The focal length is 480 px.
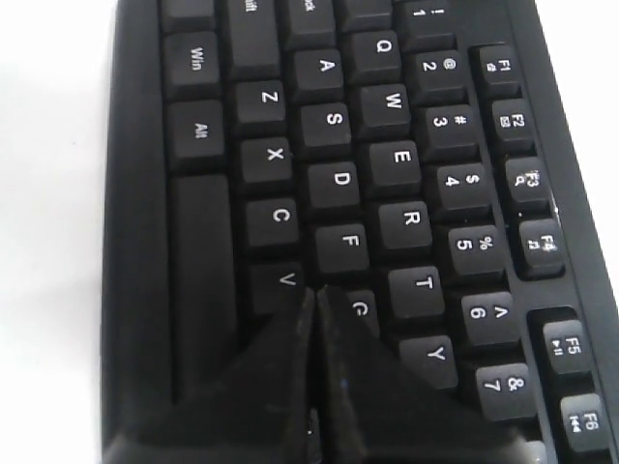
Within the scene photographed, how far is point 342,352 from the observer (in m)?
0.083

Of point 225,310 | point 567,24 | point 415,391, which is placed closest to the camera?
point 415,391

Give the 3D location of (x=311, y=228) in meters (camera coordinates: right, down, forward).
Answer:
(0.001, 0.004, 0.135)

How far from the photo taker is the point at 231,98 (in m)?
0.144

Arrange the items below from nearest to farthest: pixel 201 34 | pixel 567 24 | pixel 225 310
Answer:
pixel 225 310, pixel 201 34, pixel 567 24

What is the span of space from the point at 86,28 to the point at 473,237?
14.6 cm

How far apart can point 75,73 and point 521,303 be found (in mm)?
158

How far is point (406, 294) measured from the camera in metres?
0.130

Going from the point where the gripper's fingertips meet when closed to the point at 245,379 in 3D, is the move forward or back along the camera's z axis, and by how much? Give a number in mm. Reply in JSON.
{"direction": "back", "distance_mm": 47}

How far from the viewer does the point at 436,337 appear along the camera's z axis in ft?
0.419

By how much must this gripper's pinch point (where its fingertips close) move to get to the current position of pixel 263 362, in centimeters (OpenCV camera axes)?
(-0.9, -0.9, -4.1)

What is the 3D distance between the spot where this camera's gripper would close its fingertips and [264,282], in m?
0.022

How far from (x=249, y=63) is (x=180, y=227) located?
0.054m

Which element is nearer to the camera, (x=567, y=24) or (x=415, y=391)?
(x=415, y=391)

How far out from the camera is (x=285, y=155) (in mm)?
139

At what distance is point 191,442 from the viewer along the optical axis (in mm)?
53

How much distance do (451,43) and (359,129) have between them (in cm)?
4.3

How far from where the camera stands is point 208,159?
5.47 inches

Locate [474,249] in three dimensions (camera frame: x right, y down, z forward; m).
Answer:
(0.046, 0.010, 0.134)

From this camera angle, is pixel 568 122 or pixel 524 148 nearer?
pixel 524 148

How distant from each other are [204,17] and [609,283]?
144mm

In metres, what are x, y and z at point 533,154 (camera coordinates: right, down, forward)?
(0.068, -0.018, 0.144)

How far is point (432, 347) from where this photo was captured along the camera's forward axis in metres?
0.127

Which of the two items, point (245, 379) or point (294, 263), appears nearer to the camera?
point (245, 379)

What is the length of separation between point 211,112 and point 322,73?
0.036 m

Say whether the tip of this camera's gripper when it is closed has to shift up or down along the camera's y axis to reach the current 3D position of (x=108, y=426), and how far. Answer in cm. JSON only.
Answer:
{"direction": "down", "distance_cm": 2.3}

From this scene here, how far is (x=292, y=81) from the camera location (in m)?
0.146
